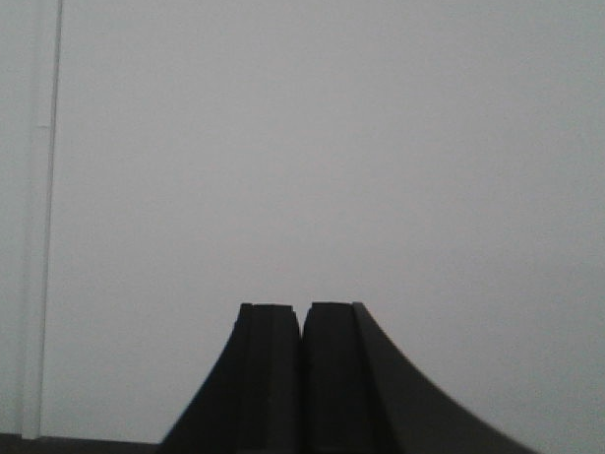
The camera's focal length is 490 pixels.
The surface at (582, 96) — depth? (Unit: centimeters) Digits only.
88.8

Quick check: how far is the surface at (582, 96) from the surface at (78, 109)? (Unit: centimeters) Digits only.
90.7

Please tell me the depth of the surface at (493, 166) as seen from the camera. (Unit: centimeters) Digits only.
88.7

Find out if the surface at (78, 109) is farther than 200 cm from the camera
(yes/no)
No

